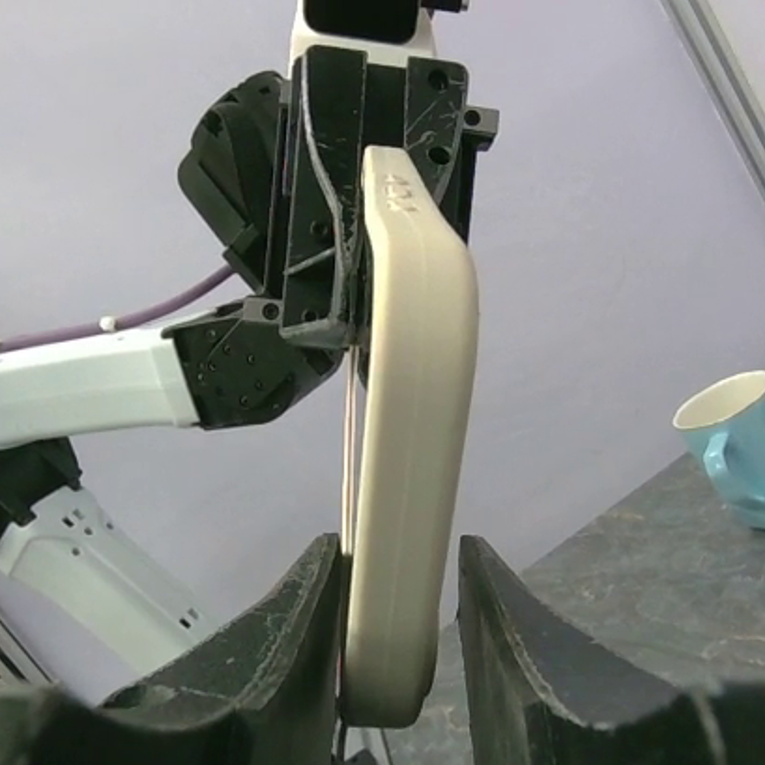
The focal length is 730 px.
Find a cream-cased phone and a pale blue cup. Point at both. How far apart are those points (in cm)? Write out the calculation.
Cream-cased phone: at (423, 348), depth ≈ 9.7 cm
Pale blue cup: at (739, 427), depth ≈ 54.4 cm
Gap in the image plane ≈ 24.2 cm
Depth gap = 54.4 - 9.7 = 44.7 cm
Distance = √(gap in the image plane² + depth gap²) = √(24.2² + 44.7²) = 50.8 cm
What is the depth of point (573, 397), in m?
0.865
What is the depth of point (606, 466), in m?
0.879
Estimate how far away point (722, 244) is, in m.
0.876
